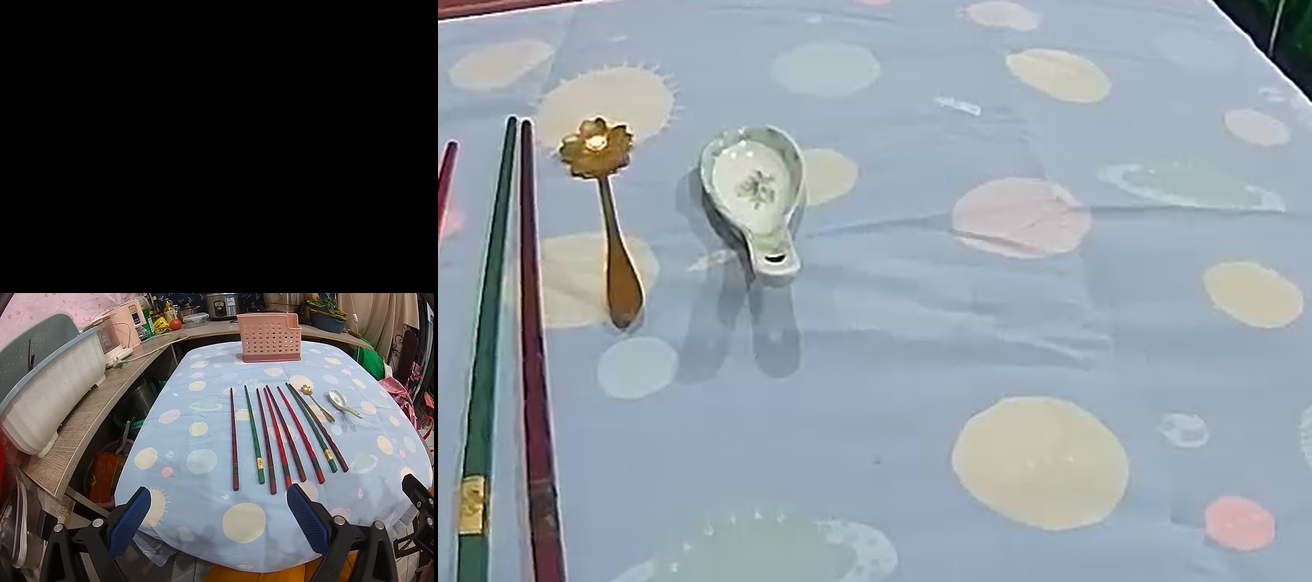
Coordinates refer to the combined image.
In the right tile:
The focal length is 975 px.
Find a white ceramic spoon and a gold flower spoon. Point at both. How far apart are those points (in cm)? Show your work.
White ceramic spoon: pixel (755, 192), depth ≈ 34.7 cm
Gold flower spoon: pixel (614, 223), depth ≈ 34.0 cm
Difference across the image ≈ 5.2 cm
Depth difference = 34.7 − 34.0 = 0.7 cm
Distance = √(difference across the image² + depth difference²) = √(5.2² + 0.7²) = 5.2 cm
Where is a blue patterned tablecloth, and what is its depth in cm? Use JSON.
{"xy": [1029, 302], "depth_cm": 30.2}
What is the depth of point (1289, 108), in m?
0.401
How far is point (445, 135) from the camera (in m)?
0.393
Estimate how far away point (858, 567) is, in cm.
23.7
